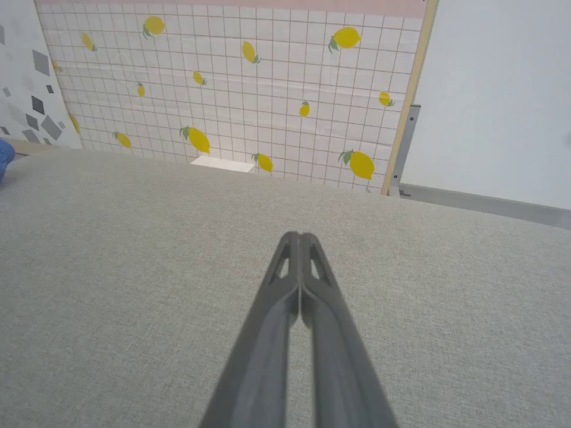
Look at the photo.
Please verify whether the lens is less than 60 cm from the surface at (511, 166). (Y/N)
N
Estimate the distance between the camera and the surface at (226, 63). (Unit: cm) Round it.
Close to 87 cm.
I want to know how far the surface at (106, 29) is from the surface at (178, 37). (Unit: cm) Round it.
Just about 26 cm.
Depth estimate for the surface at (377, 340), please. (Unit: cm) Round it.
Approximately 25 cm.
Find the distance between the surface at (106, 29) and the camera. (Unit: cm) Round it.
It's 92 cm away.
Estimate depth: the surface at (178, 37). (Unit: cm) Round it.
The depth is 87 cm.
